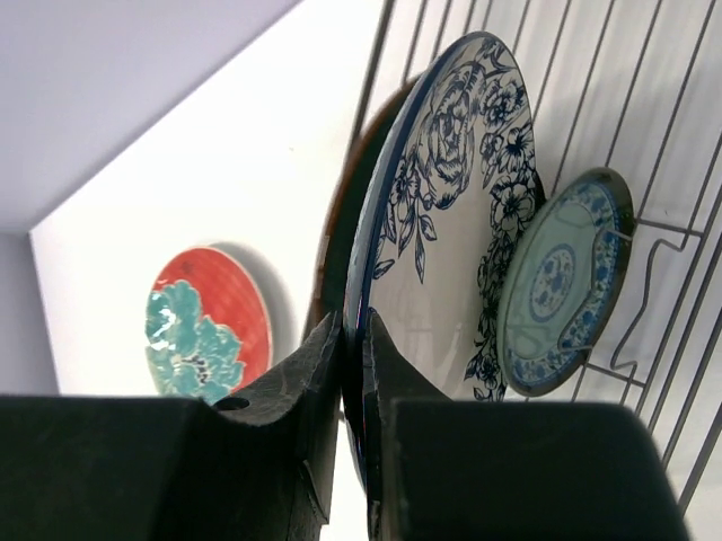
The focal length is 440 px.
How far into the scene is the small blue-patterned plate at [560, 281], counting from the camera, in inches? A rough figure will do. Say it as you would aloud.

eleven inches

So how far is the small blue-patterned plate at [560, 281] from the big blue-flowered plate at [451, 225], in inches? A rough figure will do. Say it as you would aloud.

five inches

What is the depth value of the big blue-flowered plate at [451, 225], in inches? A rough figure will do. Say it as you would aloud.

eight inches

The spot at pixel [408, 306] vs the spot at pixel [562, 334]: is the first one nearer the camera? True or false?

true

